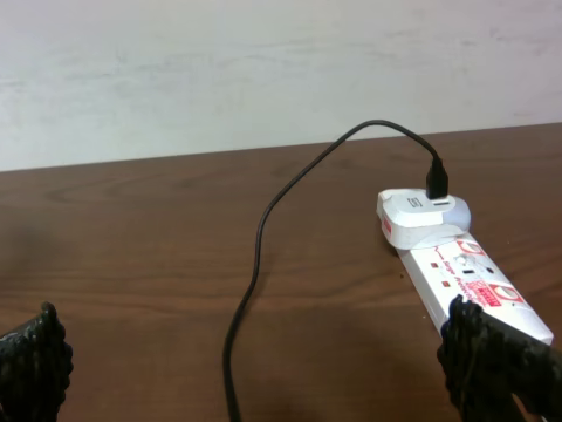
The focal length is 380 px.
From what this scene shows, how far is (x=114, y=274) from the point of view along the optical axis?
0.371m

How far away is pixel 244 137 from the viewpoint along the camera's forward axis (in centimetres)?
60.2

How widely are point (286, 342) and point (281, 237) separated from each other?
136 millimetres

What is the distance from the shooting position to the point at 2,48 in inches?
19.79

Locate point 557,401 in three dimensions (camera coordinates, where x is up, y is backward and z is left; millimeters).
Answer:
(-31, -65, -45)

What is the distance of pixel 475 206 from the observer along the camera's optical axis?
43.3 centimetres

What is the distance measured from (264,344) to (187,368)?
0.060 metres

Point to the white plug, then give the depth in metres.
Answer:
[422, 213], 0.330 metres

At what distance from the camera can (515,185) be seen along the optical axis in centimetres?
46.5

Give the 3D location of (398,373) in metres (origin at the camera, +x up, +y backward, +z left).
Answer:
(-0.112, -0.270, -0.081)

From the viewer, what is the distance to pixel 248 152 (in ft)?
1.955

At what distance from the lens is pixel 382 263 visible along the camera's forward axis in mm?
366

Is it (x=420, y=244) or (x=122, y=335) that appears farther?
(x=420, y=244)

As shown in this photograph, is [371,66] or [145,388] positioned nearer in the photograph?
[145,388]

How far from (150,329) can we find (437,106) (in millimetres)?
517

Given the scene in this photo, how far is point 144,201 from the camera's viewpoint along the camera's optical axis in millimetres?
493

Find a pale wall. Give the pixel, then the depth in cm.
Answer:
(227, 70), 54.7 cm

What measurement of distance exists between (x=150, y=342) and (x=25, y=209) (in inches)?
13.20

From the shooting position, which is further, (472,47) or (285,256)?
(472,47)
